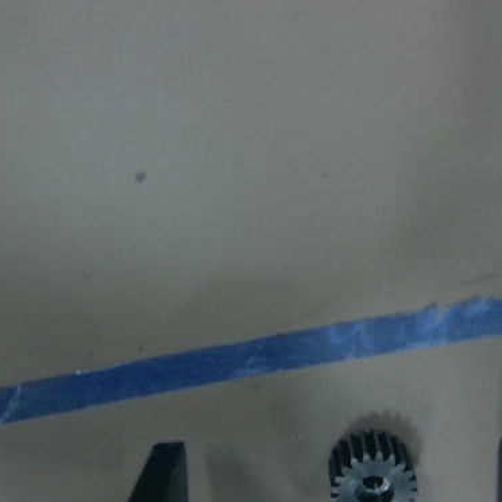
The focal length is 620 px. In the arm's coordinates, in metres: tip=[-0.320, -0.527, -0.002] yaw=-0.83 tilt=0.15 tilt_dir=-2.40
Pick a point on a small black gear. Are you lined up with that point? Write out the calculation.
Small black gear: at (373, 477)
Going straight down, the gripper lands at: (339, 463)
Error right in the picture: about 0.009 m
Error up in the picture: about -0.002 m
Picture right, in the arm's axes = (cos(yaw), sin(yaw)) = (cos(-0.83), sin(-0.83)) = (0.675, -0.738)
Picture up, in the arm's axes = (-sin(yaw), cos(yaw)) = (0.738, 0.675)
Move = error right * picture right + error up * picture up = 0.009 * (0.675, -0.738) + (-0.002) * (0.738, 0.675) = (0.005, -0.008) m
New position = tip + move = (-0.320, -0.527) + (0.005, -0.008) = (-0.315, -0.535) m
Length of the move = sqrt(0.005^2 + (-0.008)^2) = 0.009 m
Lined up (within 0.02 m)? 0.009 < 0.02, so yes
